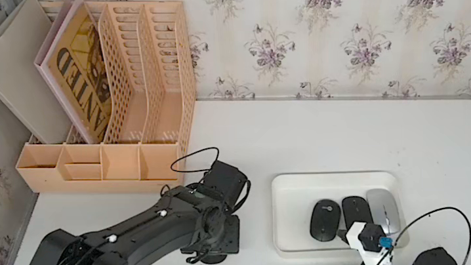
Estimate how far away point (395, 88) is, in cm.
125.6
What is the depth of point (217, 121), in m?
1.214
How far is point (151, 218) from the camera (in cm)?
58.6
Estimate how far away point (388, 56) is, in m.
1.182
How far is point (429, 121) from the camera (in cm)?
120.7
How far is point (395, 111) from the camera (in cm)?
124.9
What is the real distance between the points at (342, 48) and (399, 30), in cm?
13.9
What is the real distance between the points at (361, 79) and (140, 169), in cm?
59.6
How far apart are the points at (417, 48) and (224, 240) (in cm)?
67.5
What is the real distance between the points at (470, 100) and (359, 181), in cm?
44.4
